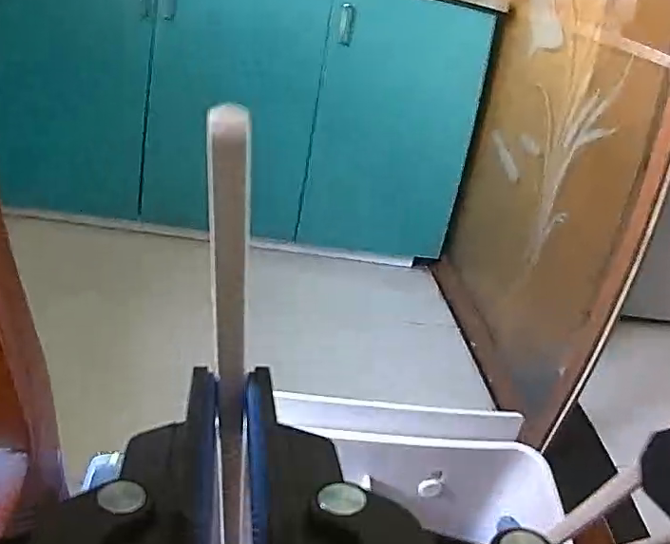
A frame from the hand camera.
### If you measured straight from the surface at [348, 375] to the surface at [498, 132] with a ruler, what would you get?
That's roughly 2.4 ft.

### Along the viewing direction, how far away is the surface at [498, 132]?
That's 4.7 ft.

### Which has more distance from the camera: the surface at [144, 292] or the surface at [494, 458]?
The surface at [144, 292] lies farther out.

### Where along the depth axis is the surface at [459, 528], counting from the camera?
The camera is 0.8 ft from the surface at [459, 528].

### Need depth of the surface at [583, 476] from the camera.
3.6 ft.

